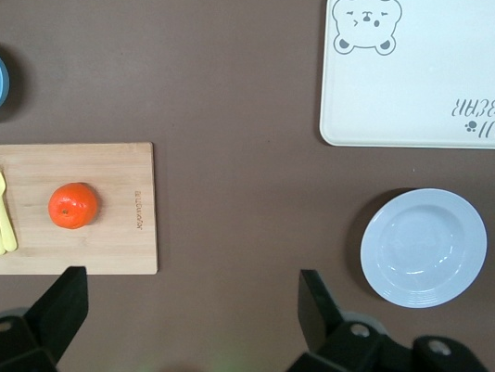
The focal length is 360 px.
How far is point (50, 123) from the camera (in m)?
0.62
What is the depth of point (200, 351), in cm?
68.6
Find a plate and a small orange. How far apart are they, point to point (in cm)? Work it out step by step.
Plate: pixel (424, 242), depth ~ 64.5 cm
Small orange: pixel (74, 200), depth ~ 57.4 cm
Difference in the image plane ~ 60.9 cm
Depth difference = 64.5 - 57.4 = 7.1 cm
Straight-line distance = sqrt(difference in the image plane**2 + depth difference**2) = sqrt(60.9**2 + 7.1**2) = 61.3 cm
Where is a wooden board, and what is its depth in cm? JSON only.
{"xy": [117, 244], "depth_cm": 64.1}
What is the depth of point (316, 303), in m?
0.12
